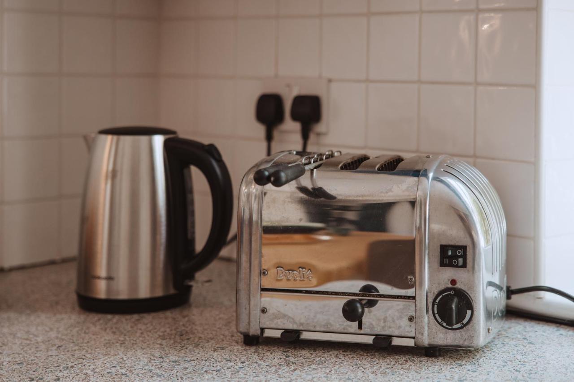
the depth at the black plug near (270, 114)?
160 cm
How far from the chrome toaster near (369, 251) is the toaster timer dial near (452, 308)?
11 cm
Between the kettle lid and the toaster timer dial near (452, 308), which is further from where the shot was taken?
The kettle lid
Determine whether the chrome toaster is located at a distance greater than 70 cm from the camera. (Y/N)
Y
